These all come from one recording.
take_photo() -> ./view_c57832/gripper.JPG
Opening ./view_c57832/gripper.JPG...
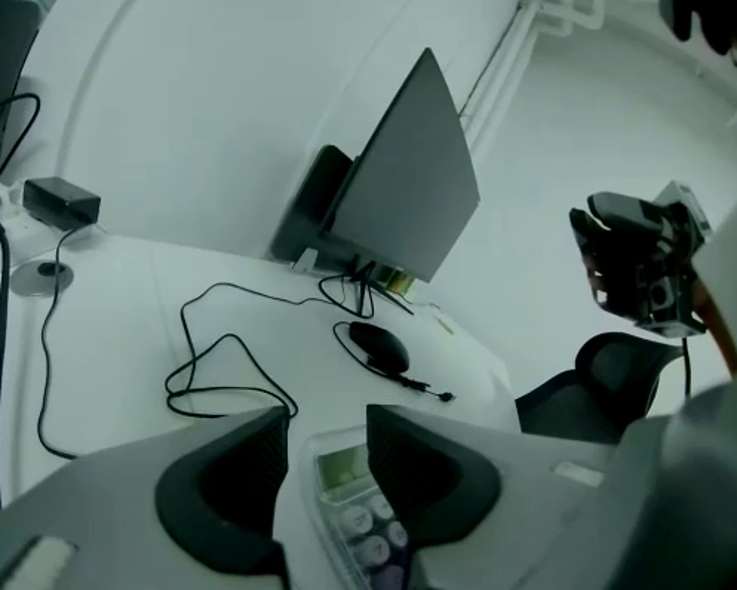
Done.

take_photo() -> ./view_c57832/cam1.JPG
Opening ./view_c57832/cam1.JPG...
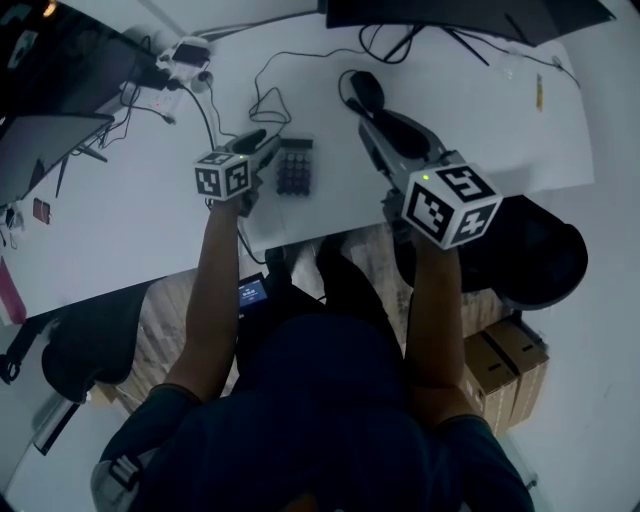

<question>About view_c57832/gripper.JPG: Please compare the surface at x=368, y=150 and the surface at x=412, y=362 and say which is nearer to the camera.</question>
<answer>the surface at x=368, y=150</answer>
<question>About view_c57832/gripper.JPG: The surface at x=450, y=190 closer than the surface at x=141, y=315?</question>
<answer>nope</answer>
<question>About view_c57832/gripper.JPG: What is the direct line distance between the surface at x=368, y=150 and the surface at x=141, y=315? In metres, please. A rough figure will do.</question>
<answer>0.35 m</answer>
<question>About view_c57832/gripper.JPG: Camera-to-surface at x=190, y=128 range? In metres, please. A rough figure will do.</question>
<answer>0.25 m</answer>
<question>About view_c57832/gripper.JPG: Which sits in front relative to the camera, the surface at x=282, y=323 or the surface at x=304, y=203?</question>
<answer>the surface at x=282, y=323</answer>
